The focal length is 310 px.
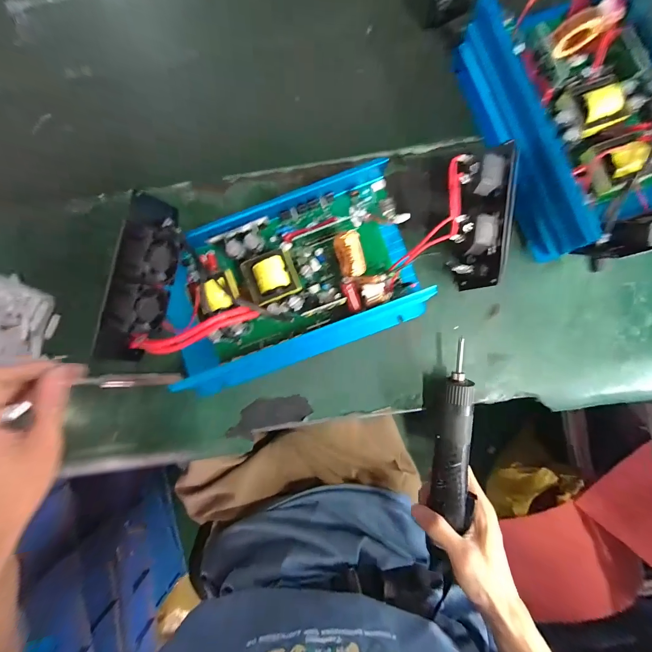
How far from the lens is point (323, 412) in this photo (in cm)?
34.0

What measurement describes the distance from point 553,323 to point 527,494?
31.15 inches

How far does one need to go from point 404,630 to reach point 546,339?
0.316 meters

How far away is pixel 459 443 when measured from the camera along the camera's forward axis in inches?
12.35

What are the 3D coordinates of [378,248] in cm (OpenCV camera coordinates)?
(5.4, -8.1, 32.3)

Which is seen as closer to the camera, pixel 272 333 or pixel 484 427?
pixel 272 333

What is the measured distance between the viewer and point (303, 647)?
0.251 m

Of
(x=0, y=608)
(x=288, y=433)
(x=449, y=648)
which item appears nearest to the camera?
(x=0, y=608)

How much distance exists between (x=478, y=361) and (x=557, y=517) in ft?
2.786

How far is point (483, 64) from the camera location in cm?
32.1

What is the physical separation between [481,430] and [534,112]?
0.996 meters

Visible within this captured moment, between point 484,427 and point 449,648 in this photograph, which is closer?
point 449,648

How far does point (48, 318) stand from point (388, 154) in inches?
16.48

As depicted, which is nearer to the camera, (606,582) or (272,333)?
(272,333)

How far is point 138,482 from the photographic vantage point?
2.643ft

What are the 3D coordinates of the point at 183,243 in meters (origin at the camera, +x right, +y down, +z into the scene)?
(-0.127, -0.074, 0.276)

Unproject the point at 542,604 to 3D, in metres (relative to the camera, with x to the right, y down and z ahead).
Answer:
(0.573, 0.739, 0.823)

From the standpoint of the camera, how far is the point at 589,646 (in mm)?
696

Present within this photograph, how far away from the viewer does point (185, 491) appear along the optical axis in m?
0.440

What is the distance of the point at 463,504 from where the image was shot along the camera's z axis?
31.7 cm

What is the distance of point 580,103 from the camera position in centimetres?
28.9

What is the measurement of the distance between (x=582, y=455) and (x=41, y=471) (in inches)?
47.31

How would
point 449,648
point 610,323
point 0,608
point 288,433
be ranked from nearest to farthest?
point 0,608
point 449,648
point 610,323
point 288,433
